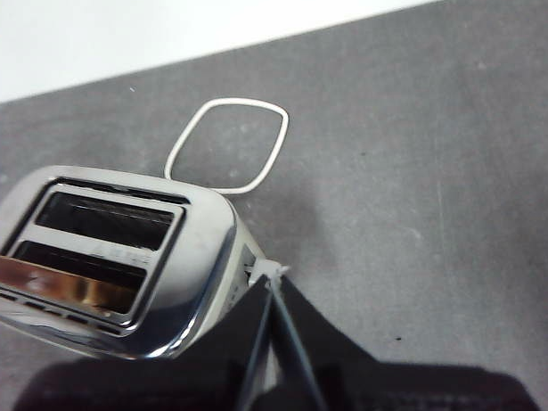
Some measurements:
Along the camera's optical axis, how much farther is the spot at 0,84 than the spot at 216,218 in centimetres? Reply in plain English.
45.0 cm behind.
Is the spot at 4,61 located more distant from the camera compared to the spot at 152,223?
yes
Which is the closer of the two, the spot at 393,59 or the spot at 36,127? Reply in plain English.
I'd say the spot at 393,59.
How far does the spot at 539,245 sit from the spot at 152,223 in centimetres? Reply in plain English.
Approximately 40.6 cm.
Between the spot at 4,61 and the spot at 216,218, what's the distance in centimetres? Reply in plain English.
About 66.1 cm.
